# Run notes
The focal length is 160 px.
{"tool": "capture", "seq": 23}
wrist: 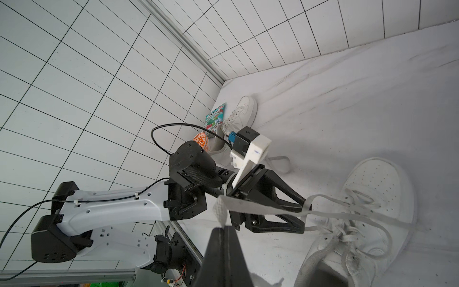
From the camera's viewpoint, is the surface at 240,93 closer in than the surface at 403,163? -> no
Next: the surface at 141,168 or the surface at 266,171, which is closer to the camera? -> It's the surface at 266,171.
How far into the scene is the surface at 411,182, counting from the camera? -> It's roughly 29.3 centimetres from the lens.
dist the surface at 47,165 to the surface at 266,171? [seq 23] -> Roughly 73.6 centimetres in a straight line.
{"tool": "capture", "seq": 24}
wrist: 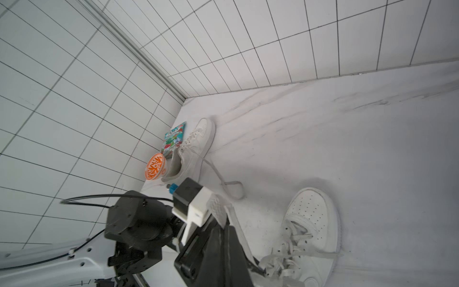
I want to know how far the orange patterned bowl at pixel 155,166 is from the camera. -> Close to 67.9 centimetres.
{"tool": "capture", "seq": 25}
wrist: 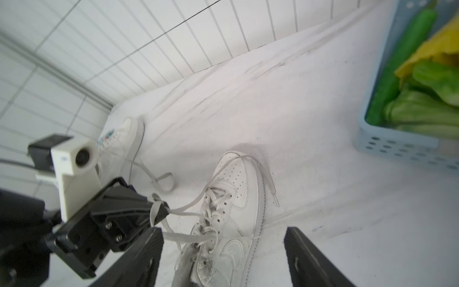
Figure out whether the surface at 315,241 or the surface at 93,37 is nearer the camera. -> The surface at 315,241 is nearer.
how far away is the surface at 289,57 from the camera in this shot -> About 39.5 centimetres from the camera.
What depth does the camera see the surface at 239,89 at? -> Maybe 43.3 centimetres.
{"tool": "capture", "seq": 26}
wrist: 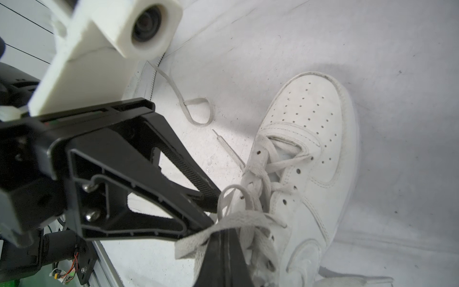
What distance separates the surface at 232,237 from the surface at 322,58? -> Looks like 21.8 centimetres.
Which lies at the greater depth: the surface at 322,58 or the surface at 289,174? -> the surface at 322,58
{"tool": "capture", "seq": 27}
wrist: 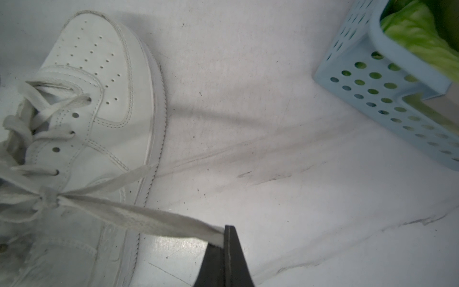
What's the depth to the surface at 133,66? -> Estimated at 13.8 centimetres.
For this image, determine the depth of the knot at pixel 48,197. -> I'd say 8.7 centimetres.
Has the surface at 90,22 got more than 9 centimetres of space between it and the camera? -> yes
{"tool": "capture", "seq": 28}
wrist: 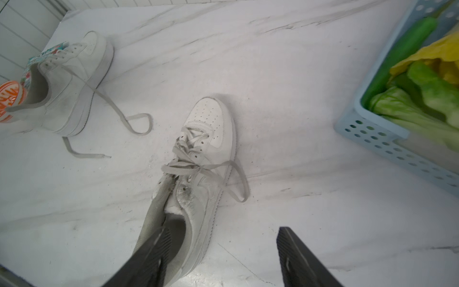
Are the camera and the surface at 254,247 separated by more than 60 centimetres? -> no
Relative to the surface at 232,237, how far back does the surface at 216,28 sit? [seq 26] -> Just about 22.4 centimetres.
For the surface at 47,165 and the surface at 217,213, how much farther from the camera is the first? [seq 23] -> That's about 44.8 centimetres.
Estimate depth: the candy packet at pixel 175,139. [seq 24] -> Roughly 72.2 centimetres from the viewpoint.
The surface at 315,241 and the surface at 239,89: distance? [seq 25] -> About 34.5 centimetres.
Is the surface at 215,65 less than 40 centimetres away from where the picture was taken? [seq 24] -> no
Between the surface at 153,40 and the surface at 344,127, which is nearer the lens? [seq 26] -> Looks like the surface at 153,40.
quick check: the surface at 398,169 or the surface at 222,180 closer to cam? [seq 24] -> Going with the surface at 398,169.
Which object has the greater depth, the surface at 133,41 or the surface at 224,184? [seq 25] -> The farther one is the surface at 133,41.
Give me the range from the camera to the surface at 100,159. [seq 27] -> Approximately 11.5 centimetres.
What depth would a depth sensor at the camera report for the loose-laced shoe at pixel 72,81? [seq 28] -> It's about 36.1 centimetres away.
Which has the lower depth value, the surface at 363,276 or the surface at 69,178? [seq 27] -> That's the surface at 69,178.
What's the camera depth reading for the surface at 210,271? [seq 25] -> Around 19.5 centimetres.
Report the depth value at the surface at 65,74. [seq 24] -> Roughly 54.9 centimetres.
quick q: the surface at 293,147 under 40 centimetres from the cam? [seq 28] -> yes
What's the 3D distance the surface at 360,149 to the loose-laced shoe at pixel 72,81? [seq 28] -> My estimate is 60.9 centimetres.
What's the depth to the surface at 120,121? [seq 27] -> The depth is 12.8 centimetres.
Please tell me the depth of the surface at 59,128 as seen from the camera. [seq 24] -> The depth is 54.7 centimetres.
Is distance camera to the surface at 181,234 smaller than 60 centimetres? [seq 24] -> yes
